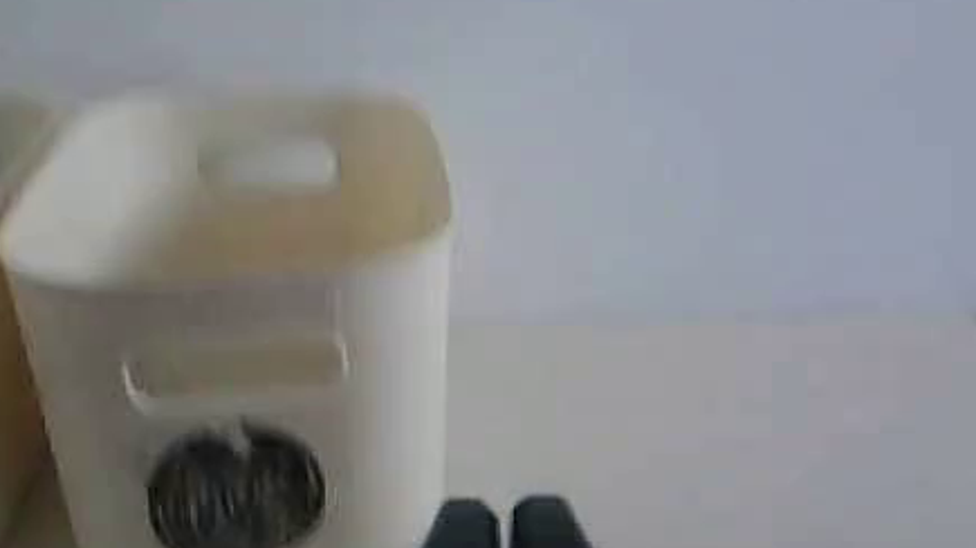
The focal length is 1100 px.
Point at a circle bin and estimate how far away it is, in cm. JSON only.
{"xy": [259, 432], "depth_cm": 42.5}
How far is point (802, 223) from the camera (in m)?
0.679
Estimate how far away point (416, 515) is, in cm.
47.7
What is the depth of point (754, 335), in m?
0.699
